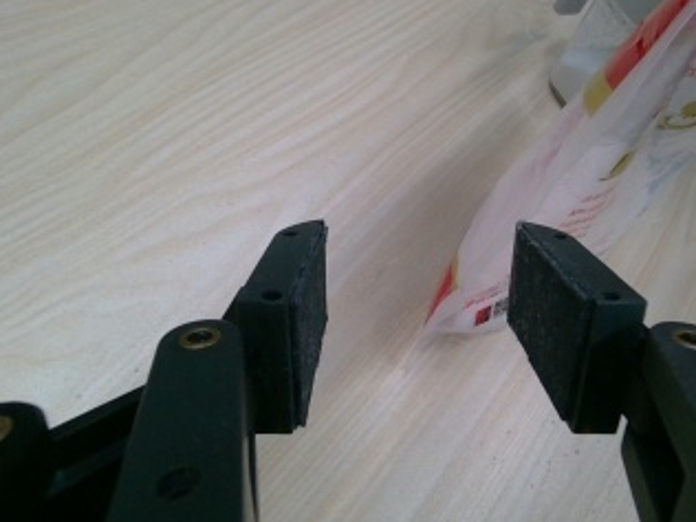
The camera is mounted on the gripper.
Q: Tell me the distance between the camera and pixel (117, 177). Answer in cm.
A: approx. 22.5 centimetres
Q: Compare the depth of pixel (454, 131) and pixel (75, 459); which is closer to the camera?
A: pixel (75, 459)
Q: As seen in the photo, which lies farther from the camera: pixel (430, 386) or pixel (27, 503)?
A: pixel (430, 386)
Q: Depth reading at pixel (344, 291) (cm)?
A: approx. 21.3 centimetres
Q: What's the depth of pixel (492, 252) in this frame (cm)?
A: approx. 14.7 centimetres
Q: Compute the norm of the vector from pixel (27, 503) to pixel (75, 459). Answer in cm.
A: approx. 1.0 centimetres
